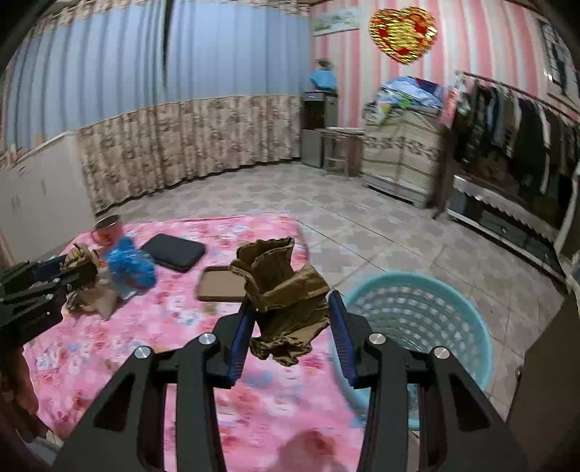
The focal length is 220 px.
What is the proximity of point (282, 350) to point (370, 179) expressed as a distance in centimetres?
225.3

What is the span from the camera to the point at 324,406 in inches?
7.35

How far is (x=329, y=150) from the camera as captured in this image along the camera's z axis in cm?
259.7

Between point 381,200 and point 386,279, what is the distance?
1.745 metres

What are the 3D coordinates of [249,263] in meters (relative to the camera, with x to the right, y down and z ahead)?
(-0.020, 0.012, 0.107)

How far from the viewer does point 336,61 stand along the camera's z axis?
220.7cm

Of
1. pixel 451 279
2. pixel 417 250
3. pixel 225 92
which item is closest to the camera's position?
pixel 451 279

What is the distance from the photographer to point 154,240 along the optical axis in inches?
17.00

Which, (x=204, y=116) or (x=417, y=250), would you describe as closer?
(x=417, y=250)

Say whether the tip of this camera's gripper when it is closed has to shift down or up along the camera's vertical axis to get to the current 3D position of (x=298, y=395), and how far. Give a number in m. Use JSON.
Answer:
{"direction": "down", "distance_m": 0.133}

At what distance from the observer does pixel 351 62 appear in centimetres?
206.7

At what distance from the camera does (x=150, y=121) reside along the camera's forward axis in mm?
1696

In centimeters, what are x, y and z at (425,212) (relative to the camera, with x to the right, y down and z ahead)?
(118.9, -22.4, 171.6)

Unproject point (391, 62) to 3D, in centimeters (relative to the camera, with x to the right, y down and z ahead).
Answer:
(111.0, -193.7, 171.3)

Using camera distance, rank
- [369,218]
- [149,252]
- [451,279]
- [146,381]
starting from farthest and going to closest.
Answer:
[369,218] → [451,279] → [149,252] → [146,381]

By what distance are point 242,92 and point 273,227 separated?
245.8 centimetres

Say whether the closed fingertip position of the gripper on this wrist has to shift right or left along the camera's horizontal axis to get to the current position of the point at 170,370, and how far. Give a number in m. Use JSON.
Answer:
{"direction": "left", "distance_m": 0.043}

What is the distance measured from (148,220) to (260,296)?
6.181 ft

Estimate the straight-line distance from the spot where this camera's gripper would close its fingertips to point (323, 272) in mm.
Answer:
981

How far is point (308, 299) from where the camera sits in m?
0.111

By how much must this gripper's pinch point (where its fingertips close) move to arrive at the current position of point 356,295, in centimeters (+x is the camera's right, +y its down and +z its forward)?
(9.1, 4.4, 16.9)

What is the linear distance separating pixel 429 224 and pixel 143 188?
9.085 feet

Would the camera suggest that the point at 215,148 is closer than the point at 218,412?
No

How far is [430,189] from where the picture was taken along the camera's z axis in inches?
66.62

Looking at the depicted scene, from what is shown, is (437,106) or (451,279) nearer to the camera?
(451,279)

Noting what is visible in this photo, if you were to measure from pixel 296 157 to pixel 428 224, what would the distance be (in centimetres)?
215.4

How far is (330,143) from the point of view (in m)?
2.559
